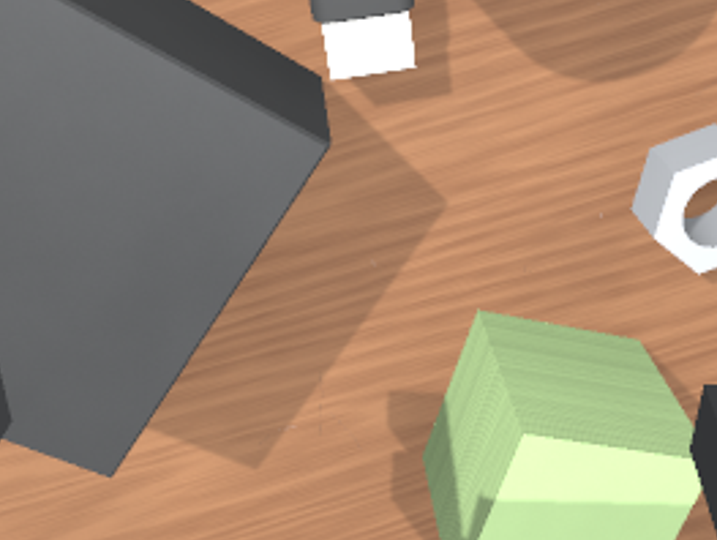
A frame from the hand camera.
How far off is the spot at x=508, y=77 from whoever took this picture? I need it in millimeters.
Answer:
The spot at x=508, y=77 sits about 223 millimeters away.
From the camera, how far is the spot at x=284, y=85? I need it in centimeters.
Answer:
It's about 19.5 centimeters away.
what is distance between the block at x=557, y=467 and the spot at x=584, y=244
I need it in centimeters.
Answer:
About 6.4 centimeters, straight-line.
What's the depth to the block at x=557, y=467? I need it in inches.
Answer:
The block at x=557, y=467 sits about 8.6 inches away.
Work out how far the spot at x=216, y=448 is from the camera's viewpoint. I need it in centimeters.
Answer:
27.4 centimeters or so.
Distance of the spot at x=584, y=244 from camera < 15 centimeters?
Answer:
No
